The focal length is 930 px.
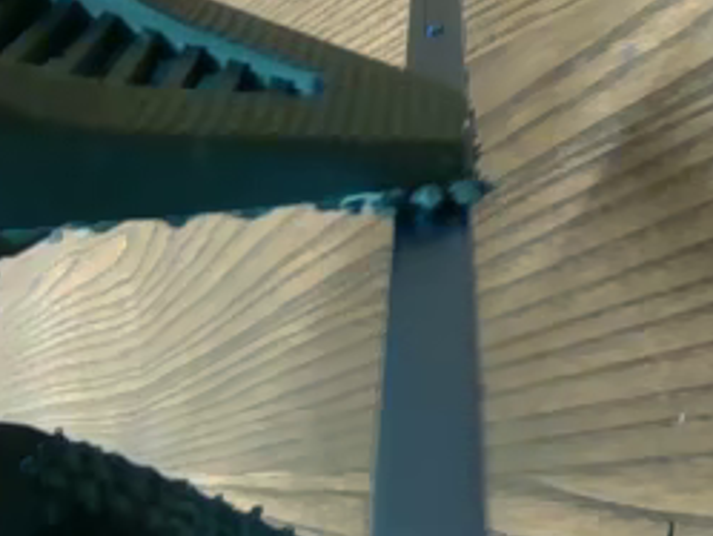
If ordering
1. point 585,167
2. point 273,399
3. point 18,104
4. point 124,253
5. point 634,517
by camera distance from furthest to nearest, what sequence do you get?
point 124,253, point 273,399, point 585,167, point 634,517, point 18,104

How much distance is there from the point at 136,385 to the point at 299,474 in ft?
0.505

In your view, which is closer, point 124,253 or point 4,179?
point 4,179

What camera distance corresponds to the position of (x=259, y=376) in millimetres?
357

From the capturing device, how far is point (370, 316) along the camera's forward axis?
0.990ft

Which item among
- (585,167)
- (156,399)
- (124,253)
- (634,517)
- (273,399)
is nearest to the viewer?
(634,517)

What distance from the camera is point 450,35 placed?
0.124 m

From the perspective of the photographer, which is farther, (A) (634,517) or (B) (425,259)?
(A) (634,517)

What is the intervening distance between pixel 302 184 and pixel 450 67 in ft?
0.125

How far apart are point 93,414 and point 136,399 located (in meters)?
0.056

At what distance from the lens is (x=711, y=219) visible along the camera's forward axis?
200 millimetres

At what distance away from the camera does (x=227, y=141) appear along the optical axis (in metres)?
0.081

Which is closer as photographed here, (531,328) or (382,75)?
(382,75)

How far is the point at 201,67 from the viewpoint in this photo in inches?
3.70

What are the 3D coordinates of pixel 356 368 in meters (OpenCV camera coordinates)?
(0.001, 0.033, 0.305)

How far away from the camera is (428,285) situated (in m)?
0.081

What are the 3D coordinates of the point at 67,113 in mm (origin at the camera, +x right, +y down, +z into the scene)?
(-23, -12, 77)

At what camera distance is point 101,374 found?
492 millimetres

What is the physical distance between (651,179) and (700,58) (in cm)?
3.0

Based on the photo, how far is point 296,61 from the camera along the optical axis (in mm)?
93

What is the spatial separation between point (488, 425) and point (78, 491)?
0.410ft

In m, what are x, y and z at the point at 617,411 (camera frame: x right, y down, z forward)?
(0.062, 0.034, 0.215)

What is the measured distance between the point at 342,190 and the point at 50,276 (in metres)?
0.532
